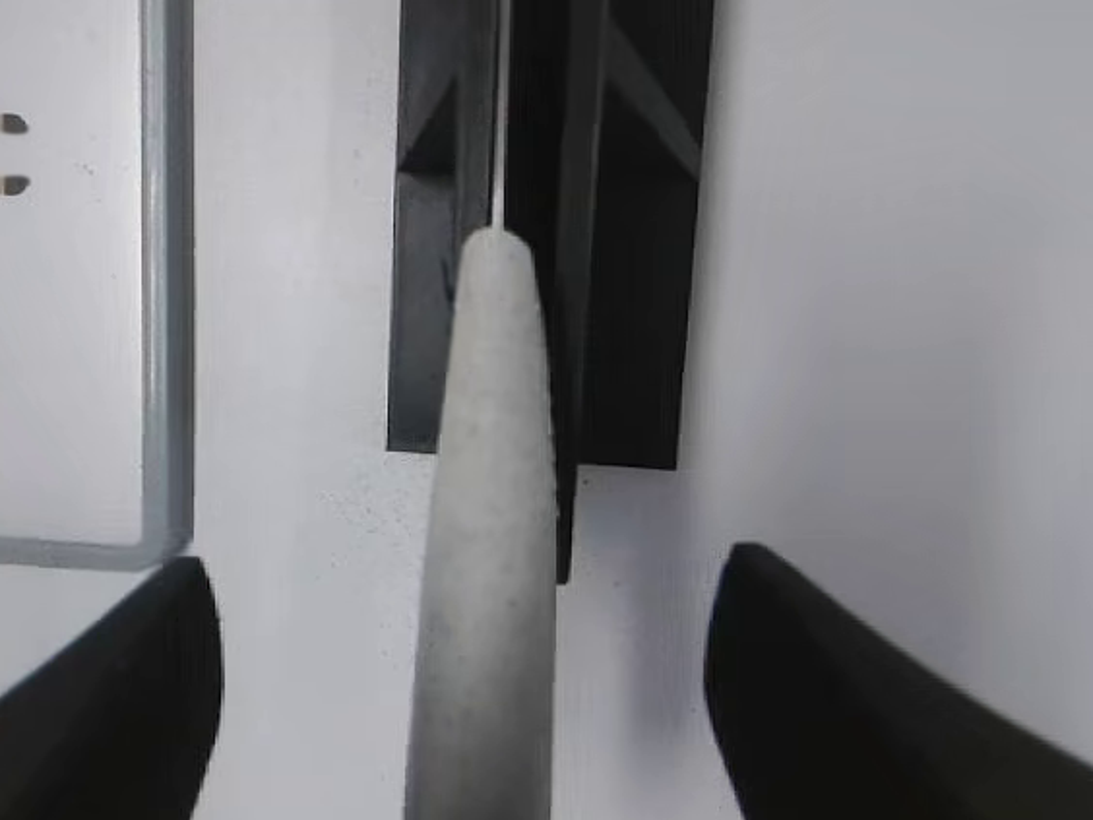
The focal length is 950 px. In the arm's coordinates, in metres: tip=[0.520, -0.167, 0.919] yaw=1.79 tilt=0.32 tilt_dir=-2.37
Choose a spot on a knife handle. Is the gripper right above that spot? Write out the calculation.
Knife handle: at (485, 582)
Where the gripper would land: (467, 629)
Gap right in the image ~ 0.003 m
Gap up in the image ~ 0.008 m
Image right, in the arm's axes = (cos(yaw), sin(yaw)) = (cos(1.79), sin(1.79)) = (-0.217, 0.976)
Image up, in the arm's axes = (-sin(yaw), cos(yaw)) = (-0.976, -0.217)
Move = gap right * image right + gap up * image up = 0.003 * (-0.217, 0.976) + 0.008 * (-0.976, -0.217) = (-0.008, 0.001) m
Target = tip + move = (0.520, -0.167) + (-0.008, 0.001) = (0.512, -0.166) m
Length of the move = sqrt((-0.008)**2 + 0.001**2) = 0.008 m
Lined up (within 0.02 m)? 0.008 < 0.02, so yes
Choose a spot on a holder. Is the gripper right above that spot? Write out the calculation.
Holder: at (626, 233)
Where the gripper would land: (467, 629)
Gap right in the image ~ 0.020 m
Gap up in the image ~ 0.055 m
Image right, in the arm's axes = (cos(yaw), sin(yaw)) = (cos(1.79), sin(1.79)) = (-0.217, 0.976)
Image up, in the arm's axes = (-sin(yaw), cos(yaw)) = (-0.976, -0.217)
Move = gap right * image right + gap up * image up = 0.020 * (-0.217, 0.976) + 0.055 * (-0.976, -0.217) = (-0.058, 0.008) m
Target = tip + move = (0.520, -0.167) + (-0.058, 0.008) = (0.462, -0.159) m
Length of the move = sqrt((-0.058)**2 + 0.008**2) = 0.059 m
Lined up (within 0.02 m)? 0.059 >= 0.02, so no
